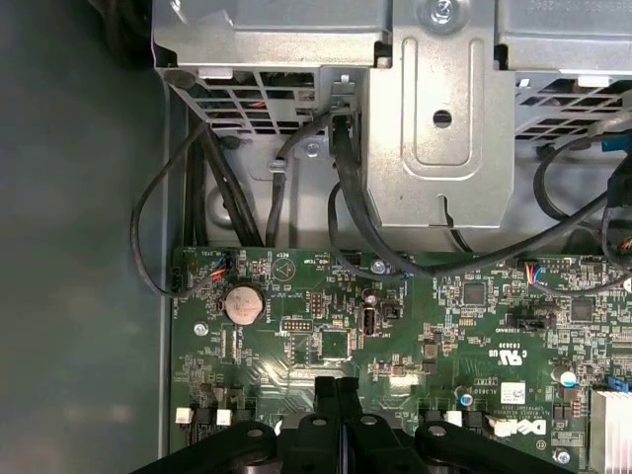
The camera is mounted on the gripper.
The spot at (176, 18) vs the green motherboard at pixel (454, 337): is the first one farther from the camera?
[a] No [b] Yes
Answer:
[a]
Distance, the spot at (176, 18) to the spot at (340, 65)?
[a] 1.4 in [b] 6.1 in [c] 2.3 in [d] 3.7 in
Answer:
[c]
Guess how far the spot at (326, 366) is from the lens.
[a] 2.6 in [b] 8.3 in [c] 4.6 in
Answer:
[b]
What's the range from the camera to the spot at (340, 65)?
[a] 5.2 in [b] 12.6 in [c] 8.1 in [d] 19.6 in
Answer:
[a]
